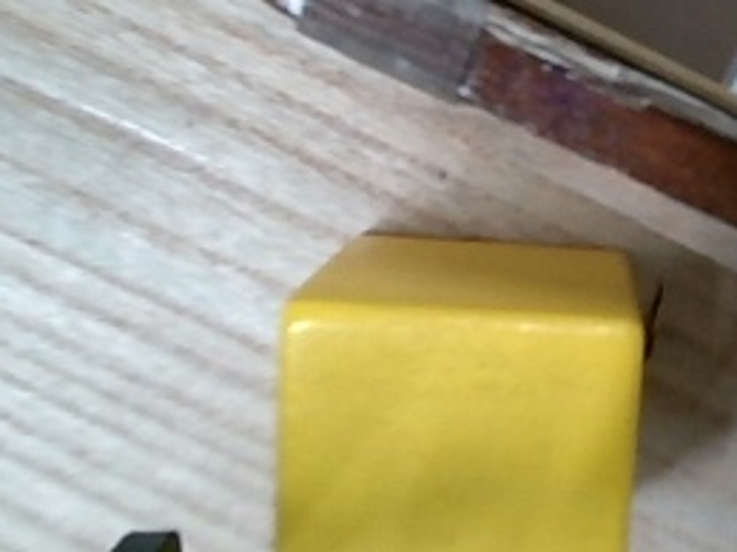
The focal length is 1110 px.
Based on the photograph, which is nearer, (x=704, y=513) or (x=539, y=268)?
(x=539, y=268)

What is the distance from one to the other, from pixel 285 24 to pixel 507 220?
0.168 feet

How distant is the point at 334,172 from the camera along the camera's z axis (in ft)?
0.650

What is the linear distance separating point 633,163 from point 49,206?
122mm

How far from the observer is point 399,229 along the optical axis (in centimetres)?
19.8

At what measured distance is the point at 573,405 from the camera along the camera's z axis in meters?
0.150

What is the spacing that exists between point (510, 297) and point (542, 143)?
0.119 ft

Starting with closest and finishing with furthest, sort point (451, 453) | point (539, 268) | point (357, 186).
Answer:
point (451, 453) → point (539, 268) → point (357, 186)

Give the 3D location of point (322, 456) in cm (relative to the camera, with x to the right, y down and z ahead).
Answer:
(-0.6, 2.5, 15.9)

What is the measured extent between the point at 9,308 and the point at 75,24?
0.175ft

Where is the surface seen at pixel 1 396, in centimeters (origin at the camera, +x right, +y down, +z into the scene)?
(-6.5, 2.1, 22.1)

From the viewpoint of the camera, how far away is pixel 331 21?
0.414ft

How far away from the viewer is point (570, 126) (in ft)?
0.404

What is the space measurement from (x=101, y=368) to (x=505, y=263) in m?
0.081

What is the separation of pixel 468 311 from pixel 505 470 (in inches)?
0.90

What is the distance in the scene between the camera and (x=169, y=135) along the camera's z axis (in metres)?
0.202

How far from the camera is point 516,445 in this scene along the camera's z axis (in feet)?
0.502

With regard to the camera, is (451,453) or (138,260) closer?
(451,453)

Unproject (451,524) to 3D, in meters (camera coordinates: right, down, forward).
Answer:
(0.012, 0.035, 0.158)

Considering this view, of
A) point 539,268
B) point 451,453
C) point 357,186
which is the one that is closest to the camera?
point 451,453

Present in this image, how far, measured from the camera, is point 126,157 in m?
0.205

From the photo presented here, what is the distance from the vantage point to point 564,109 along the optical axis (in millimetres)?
123

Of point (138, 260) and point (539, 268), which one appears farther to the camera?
point (138, 260)
